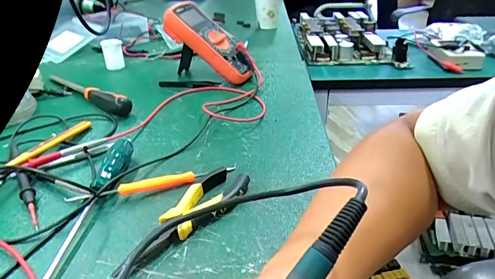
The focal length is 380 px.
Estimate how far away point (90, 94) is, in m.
0.592
